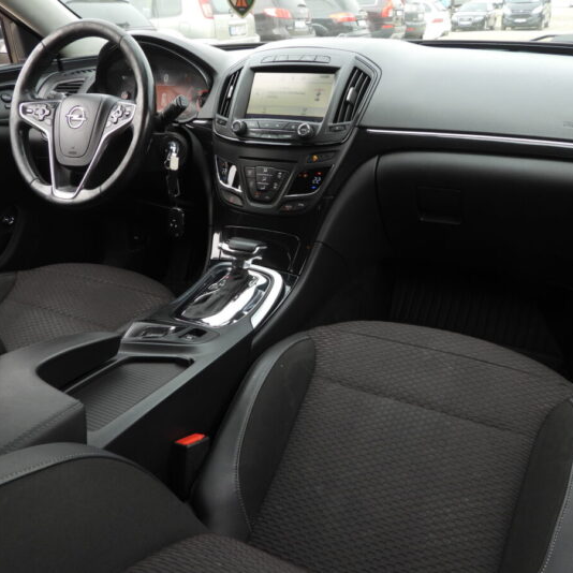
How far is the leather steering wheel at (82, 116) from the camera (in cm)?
111.1
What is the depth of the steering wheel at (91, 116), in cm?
111.1
